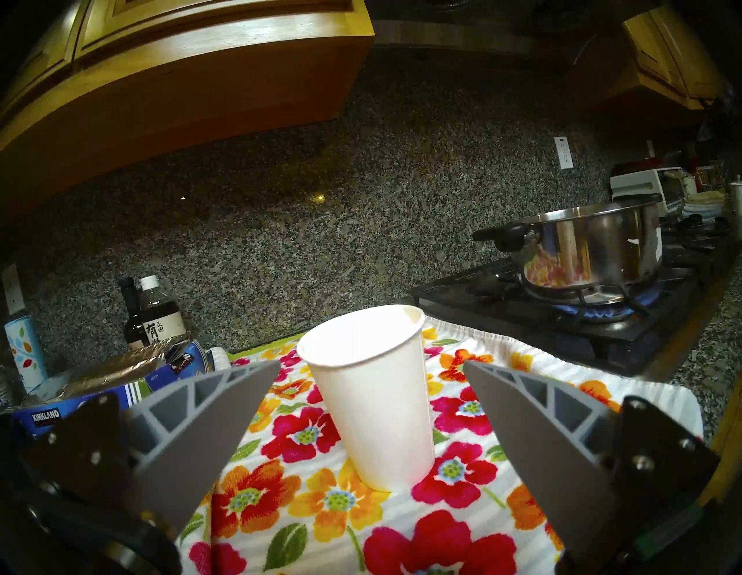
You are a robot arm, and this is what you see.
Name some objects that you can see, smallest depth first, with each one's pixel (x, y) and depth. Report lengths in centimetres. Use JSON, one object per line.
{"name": "white paper cup", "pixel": [367, 365], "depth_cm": 14.3}
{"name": "floral cloth", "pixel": [290, 499], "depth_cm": 18.1}
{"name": "black gas stove", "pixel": [623, 338], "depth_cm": 21.6}
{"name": "stainless steel pot", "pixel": [609, 253], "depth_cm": 26.8}
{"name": "dark bottle", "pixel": [161, 317], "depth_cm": 45.6}
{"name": "dark bottle", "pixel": [135, 336], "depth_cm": 46.8}
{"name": "white wall outlet", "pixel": [564, 154], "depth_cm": 86.2}

